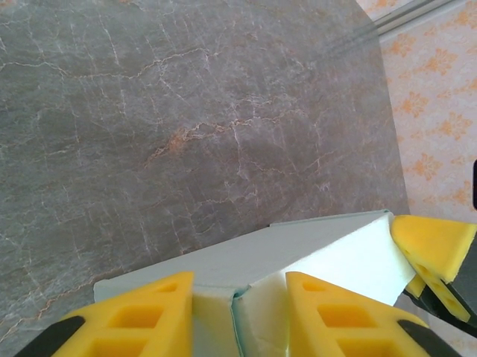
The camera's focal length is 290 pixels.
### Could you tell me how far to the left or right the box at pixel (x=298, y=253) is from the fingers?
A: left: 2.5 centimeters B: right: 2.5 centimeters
B

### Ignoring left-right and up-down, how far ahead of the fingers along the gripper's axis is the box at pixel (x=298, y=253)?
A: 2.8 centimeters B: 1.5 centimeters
A

